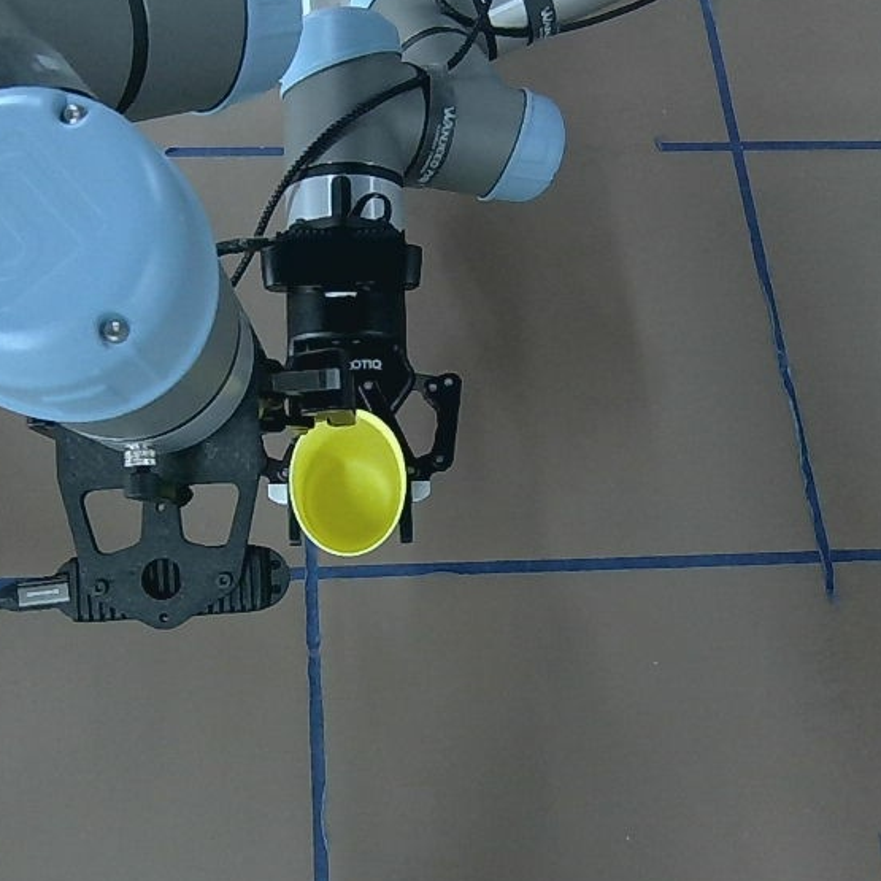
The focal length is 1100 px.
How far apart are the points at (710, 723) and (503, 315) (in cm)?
36.8
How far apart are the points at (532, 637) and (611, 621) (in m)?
0.063
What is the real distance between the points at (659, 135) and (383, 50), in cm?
42.9
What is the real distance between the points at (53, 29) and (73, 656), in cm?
56.4
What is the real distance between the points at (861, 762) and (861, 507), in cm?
20.3
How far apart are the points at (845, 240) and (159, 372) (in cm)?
85.3
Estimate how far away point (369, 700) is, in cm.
79.9
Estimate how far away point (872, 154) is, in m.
1.019
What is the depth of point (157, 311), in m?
0.261
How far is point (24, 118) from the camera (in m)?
0.258
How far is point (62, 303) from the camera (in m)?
0.252
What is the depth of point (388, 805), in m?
0.768
